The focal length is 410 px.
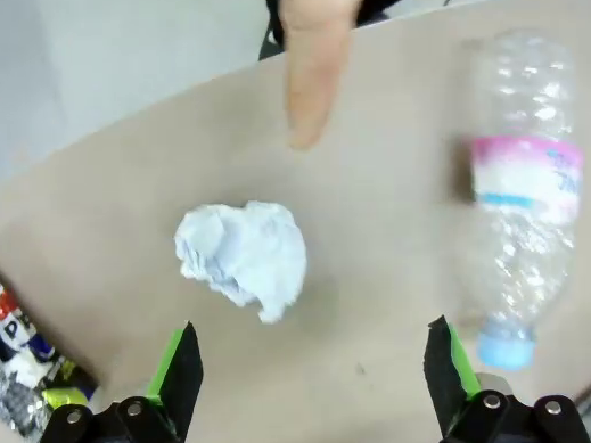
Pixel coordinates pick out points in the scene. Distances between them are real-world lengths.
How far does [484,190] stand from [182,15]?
3.523 ft

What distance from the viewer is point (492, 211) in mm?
178

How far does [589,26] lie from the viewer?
20.7 cm

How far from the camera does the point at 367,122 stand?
202 mm

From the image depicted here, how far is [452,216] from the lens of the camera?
21.2 centimetres

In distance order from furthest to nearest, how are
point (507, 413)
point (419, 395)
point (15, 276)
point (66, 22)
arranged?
point (66, 22)
point (419, 395)
point (15, 276)
point (507, 413)

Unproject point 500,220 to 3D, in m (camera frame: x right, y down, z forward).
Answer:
(0.095, -0.001, 0.176)

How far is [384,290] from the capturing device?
21.3 centimetres

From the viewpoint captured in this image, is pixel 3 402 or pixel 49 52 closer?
pixel 3 402

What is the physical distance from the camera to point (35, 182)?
0.623ft

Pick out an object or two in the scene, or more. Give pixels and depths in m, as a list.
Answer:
- crumpled white scrap (243,255): 0.174 m

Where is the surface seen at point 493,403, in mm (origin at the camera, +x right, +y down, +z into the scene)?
(51, 46, 90)

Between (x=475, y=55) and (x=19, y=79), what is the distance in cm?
125.0

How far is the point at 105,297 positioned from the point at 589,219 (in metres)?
0.30

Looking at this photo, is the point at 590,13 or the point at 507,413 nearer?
the point at 507,413

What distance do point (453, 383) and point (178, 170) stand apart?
0.15 meters

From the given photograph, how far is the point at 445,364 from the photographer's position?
0.378ft

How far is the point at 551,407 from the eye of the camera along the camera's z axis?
0.08 m
